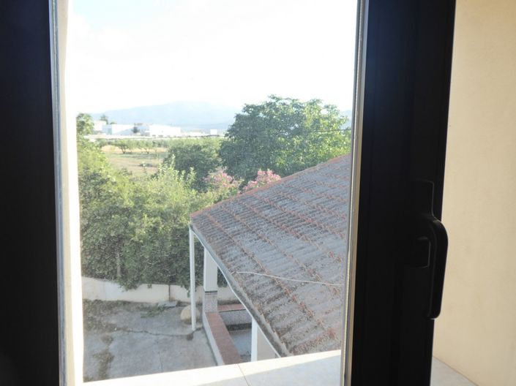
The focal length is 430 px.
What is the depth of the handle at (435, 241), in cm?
59.0
